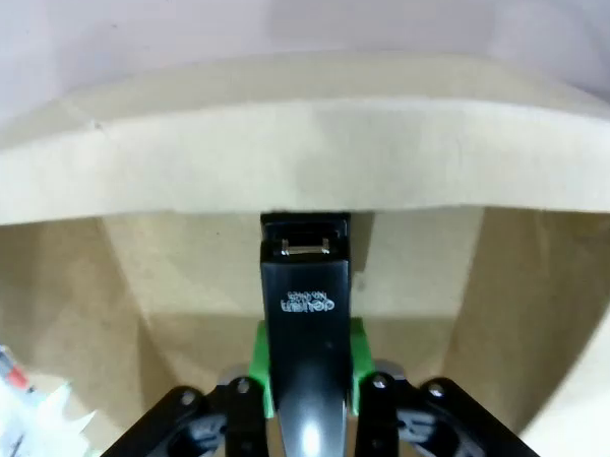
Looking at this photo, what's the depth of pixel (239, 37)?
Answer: roughly 11.8 centimeters
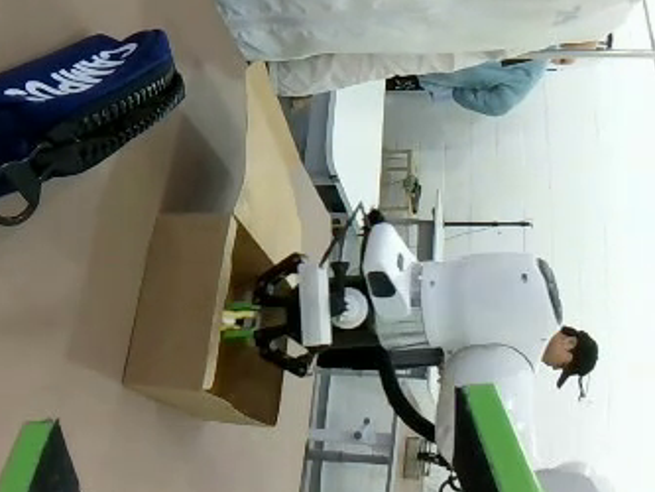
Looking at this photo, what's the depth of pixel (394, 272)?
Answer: roughly 67.9 centimeters
